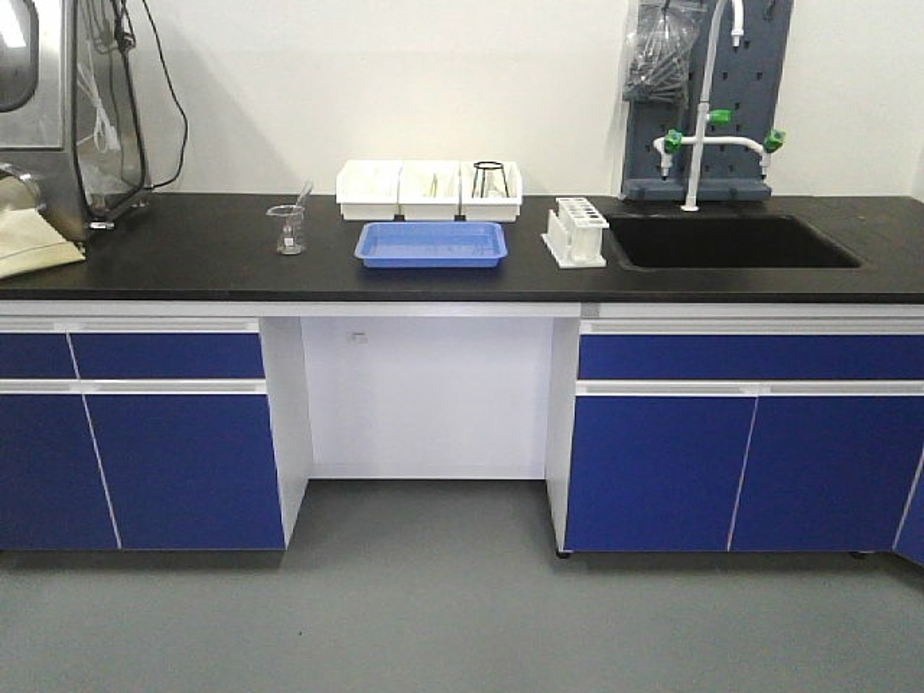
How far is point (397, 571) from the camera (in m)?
1.79
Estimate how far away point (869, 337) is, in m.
1.49
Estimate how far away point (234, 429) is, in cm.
160.4
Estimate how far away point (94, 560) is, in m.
1.85
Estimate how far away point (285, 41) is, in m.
1.93
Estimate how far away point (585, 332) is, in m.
1.49
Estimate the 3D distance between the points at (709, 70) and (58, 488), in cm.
193.7
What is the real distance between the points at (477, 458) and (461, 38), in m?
1.15
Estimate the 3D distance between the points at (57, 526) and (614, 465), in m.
1.33
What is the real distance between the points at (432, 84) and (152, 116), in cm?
80.9
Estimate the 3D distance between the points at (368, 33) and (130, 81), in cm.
67.9
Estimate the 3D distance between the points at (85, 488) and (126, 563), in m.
0.27
